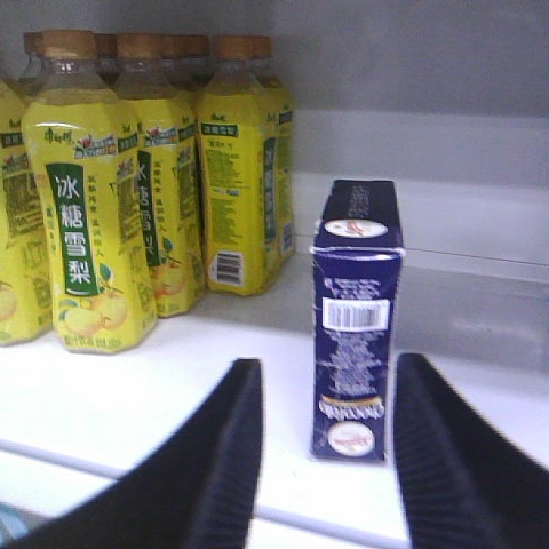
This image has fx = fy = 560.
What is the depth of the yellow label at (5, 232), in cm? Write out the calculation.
Actual span ≈ 17.7 cm
Edges: (5, 88), (5, 343)
Span in the image = 343 − 88 = 255 px
Distance from the camera = focal length × actual span ÷ span in the image = 560 × 17.7 ÷ 255 = 38.9 cm
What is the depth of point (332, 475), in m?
0.297
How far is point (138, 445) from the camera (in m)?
0.318
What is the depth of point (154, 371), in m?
0.388
